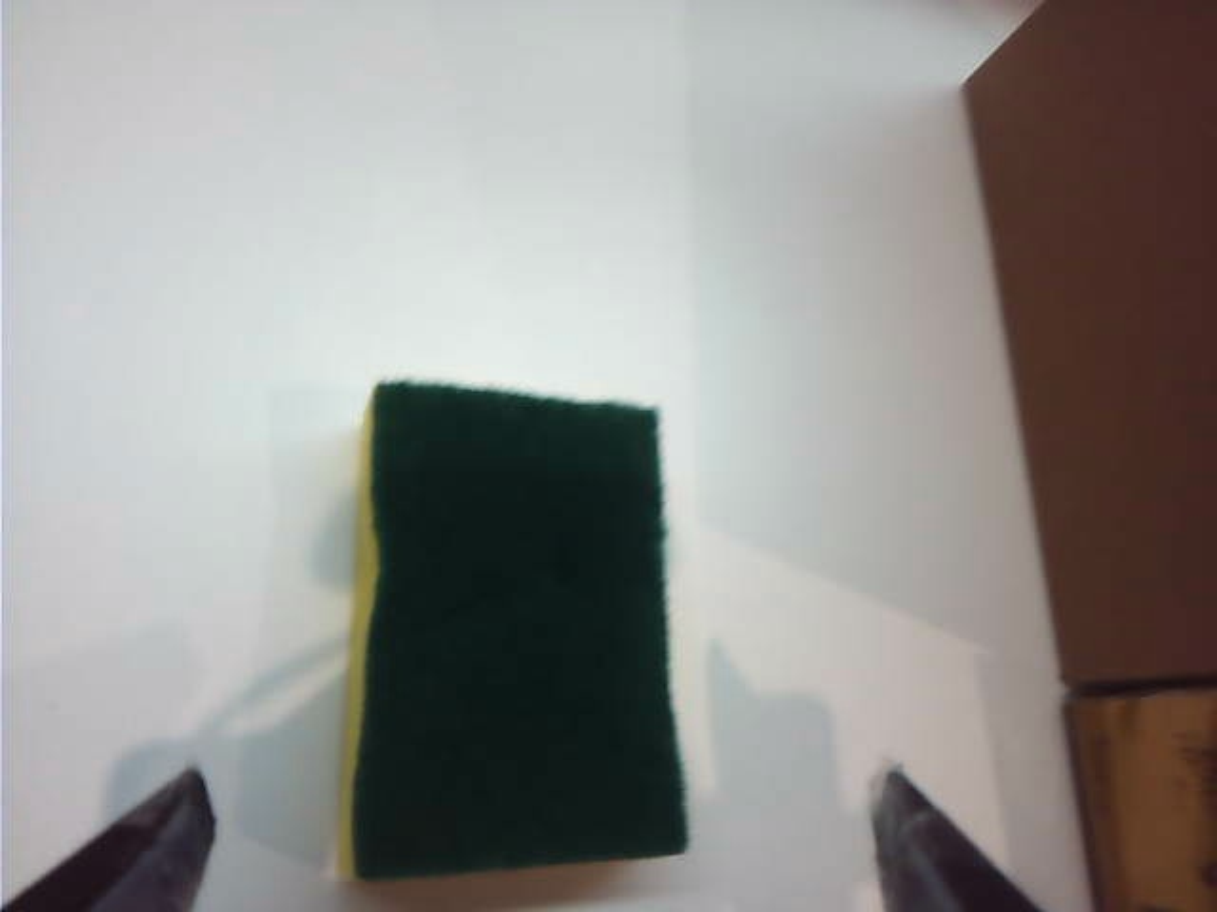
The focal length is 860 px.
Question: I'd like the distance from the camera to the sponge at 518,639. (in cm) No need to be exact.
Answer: 19cm.

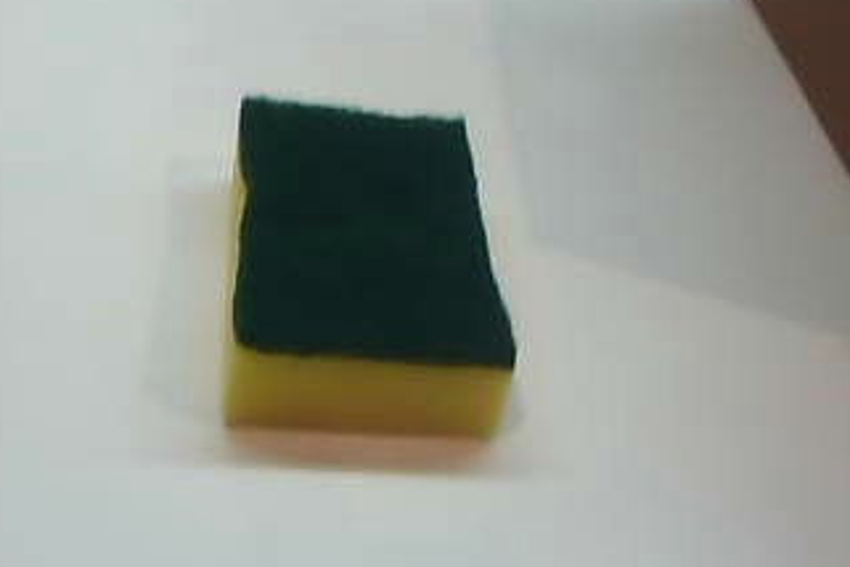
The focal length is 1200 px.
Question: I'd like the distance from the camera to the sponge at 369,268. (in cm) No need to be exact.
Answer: 31cm.

